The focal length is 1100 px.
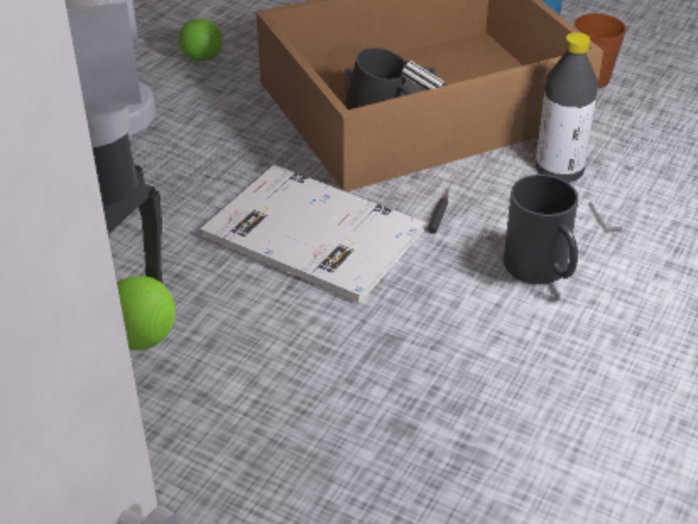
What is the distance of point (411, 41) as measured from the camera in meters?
1.730

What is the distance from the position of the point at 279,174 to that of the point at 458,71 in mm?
383

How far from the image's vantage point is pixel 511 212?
129.4 cm

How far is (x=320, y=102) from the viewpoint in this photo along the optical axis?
145.1 centimetres

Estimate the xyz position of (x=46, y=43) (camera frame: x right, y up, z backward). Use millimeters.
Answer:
(-122, 89, -453)

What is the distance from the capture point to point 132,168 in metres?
1.039

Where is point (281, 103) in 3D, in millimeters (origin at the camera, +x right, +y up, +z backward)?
(-98, 230, -1607)

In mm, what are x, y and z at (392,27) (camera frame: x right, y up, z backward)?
(68, 363, -1698)

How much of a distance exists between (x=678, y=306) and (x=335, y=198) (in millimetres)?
455

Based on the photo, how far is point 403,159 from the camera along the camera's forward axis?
1476mm

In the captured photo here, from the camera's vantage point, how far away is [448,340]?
1259 mm

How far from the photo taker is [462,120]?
1.479 metres

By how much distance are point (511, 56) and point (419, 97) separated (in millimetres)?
362

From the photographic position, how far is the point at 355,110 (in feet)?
4.590

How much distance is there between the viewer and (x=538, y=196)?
1.337 m

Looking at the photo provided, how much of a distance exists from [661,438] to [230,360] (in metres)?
0.474
